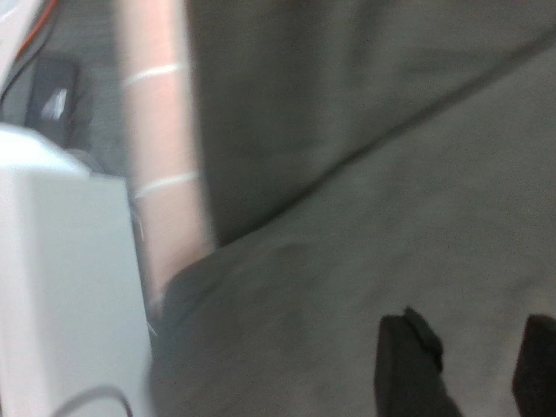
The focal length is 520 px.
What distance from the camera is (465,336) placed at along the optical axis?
0.24 metres

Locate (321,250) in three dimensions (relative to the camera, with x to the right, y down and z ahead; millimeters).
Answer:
(19, 19, 231)

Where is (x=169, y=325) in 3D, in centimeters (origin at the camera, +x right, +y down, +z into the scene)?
(-4.5, 4.8, 21.5)

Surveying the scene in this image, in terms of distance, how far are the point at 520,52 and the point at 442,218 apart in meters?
0.10

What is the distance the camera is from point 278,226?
0.23 metres

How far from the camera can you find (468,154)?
0.25 meters

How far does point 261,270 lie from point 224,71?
90 mm

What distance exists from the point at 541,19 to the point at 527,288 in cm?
13.5

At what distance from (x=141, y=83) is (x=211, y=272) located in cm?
8.7

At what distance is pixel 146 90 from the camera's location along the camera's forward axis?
0.23m

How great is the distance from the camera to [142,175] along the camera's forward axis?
224 millimetres

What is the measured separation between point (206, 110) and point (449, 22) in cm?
12.8

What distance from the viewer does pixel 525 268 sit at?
0.810ft

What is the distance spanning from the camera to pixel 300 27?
0.24m

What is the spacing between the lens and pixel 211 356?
0.21 m

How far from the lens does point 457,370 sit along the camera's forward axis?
0.23m

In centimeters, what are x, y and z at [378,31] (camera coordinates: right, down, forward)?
(4.8, -8.4, 25.3)

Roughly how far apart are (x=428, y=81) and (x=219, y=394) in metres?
0.17
